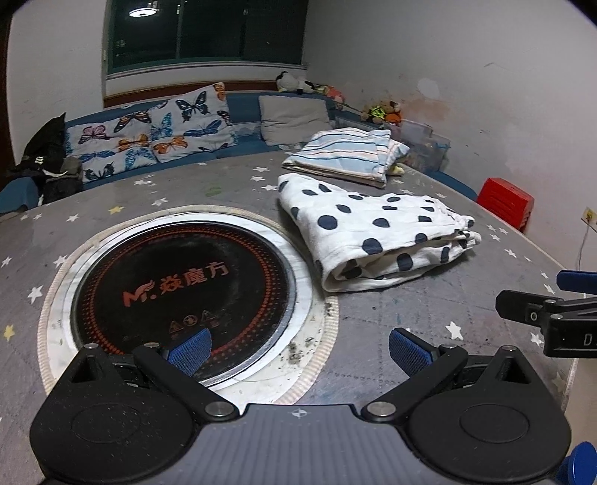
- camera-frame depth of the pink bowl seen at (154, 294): not in the image
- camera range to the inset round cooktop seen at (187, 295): 24.3 centimeters
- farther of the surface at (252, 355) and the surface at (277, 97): the surface at (277, 97)
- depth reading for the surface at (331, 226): 26.4 centimeters
